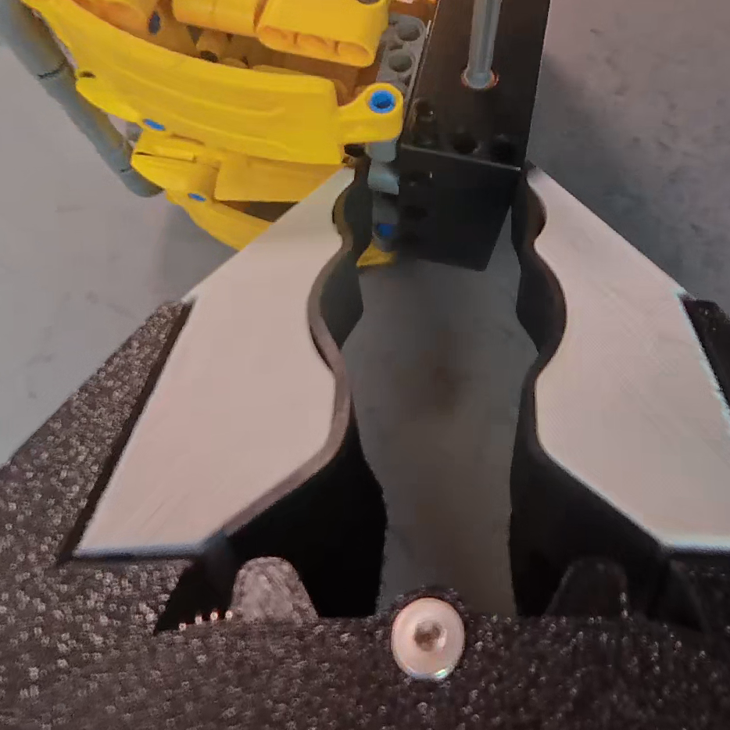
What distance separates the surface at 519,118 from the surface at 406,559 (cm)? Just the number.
10.7
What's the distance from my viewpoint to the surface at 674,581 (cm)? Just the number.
6.4
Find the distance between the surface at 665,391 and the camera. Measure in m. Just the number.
0.078
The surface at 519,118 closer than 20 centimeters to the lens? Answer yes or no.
yes
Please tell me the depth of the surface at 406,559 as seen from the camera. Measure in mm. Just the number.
163
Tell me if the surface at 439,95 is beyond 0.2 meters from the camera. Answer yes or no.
no
